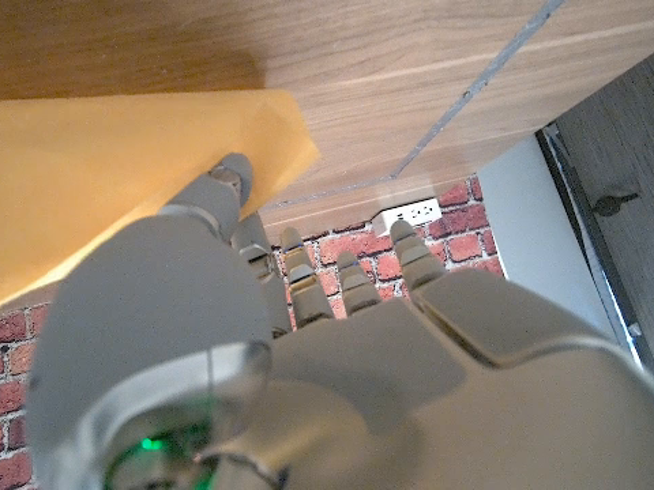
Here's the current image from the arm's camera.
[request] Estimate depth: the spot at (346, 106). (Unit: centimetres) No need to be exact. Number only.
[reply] 29
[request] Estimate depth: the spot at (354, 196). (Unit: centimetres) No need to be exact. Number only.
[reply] 56
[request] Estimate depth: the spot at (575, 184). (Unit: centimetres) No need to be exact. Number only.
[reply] 169
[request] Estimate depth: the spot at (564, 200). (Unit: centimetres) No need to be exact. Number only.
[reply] 174
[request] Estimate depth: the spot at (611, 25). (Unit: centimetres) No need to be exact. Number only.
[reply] 31
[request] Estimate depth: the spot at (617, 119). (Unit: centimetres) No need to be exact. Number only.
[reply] 144
